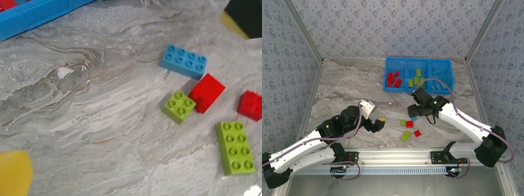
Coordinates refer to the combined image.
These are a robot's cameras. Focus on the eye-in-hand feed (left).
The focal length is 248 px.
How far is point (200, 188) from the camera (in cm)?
29.0
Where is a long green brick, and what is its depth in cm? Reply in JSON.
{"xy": [236, 147], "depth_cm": 30.3}
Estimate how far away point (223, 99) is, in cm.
36.0
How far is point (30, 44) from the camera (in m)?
0.358
